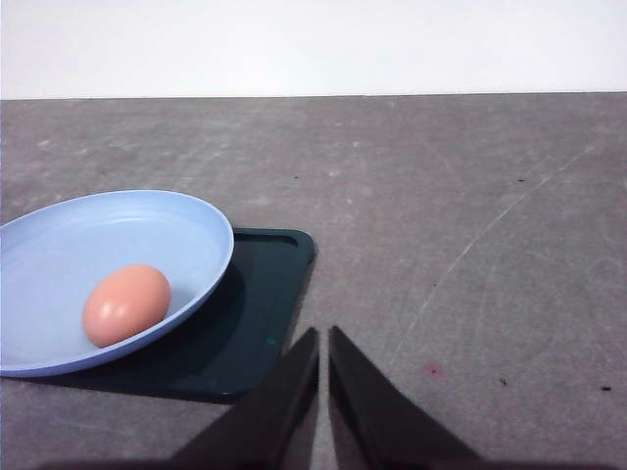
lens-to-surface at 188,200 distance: 37.6 cm.
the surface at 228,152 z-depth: 53.7 cm.
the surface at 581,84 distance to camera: 64.5 cm.
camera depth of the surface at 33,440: 23.0 cm.
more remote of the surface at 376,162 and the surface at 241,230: The surface at 376,162.
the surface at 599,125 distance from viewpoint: 54.4 cm.
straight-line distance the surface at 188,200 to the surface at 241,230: 5.1 cm.
